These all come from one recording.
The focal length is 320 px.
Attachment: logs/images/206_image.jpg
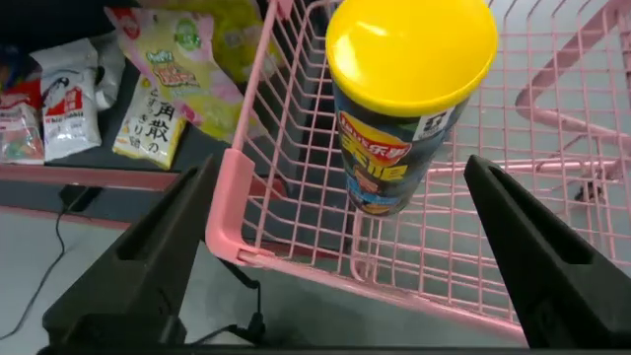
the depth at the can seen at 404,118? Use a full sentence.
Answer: Seen from the camera, the can seen at 404,118 lies at a depth of 131 mm.
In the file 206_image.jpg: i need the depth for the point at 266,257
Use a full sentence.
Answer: The z-distance from the camera to the point at 266,257 is 206 mm.
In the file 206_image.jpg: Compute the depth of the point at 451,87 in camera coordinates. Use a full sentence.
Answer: The image puts the point at 451,87 at a depth of 121 mm.
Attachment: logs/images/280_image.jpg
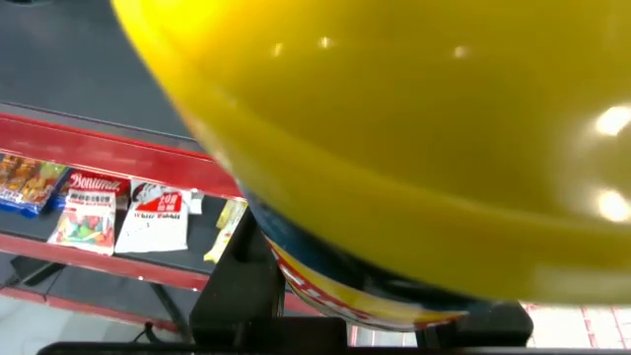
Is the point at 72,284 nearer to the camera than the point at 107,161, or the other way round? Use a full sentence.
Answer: Comparing the point at 107,161 and the point at 72,284, the smaller distance from the camera belongs to the point at 107,161.
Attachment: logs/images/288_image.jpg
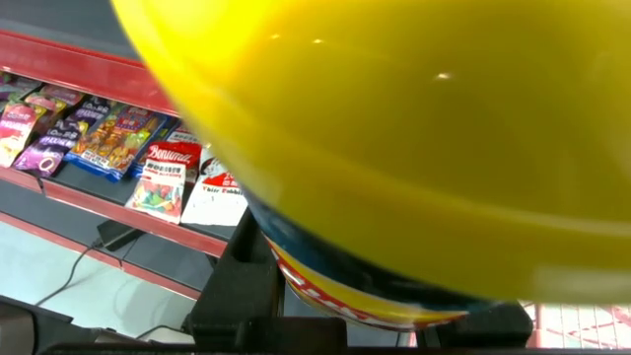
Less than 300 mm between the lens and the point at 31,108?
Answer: No.
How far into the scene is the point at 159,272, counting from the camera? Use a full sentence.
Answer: The camera is separated from the point at 159,272 by 1004 mm.
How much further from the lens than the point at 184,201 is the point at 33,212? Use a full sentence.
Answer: Depth-wise, the point at 33,212 exceeds the point at 184,201 by 444 mm.
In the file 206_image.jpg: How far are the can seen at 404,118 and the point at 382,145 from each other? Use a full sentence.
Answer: Taking depth into account, the can seen at 404,118 and the point at 382,145 are 32 mm apart.
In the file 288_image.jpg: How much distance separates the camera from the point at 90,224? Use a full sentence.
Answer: The range from the camera to the point at 90,224 is 1053 mm.
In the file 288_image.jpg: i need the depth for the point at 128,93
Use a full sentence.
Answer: Seen from the camera, the point at 128,93 lies at a depth of 283 mm.
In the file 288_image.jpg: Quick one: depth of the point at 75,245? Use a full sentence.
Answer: The estimated depth of the point at 75,245 from the camera is 1034 mm.
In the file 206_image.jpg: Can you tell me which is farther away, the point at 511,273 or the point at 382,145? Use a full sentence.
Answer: Seen from the camera, of the point at 511,273 and the point at 382,145 the further one is the point at 382,145.
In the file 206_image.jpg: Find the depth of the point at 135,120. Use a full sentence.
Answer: The distance between the lens and the point at 135,120 is 544 mm.
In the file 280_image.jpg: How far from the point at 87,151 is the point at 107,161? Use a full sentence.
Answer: The distance of the point at 107,161 from the point at 87,151 is about 18 mm.
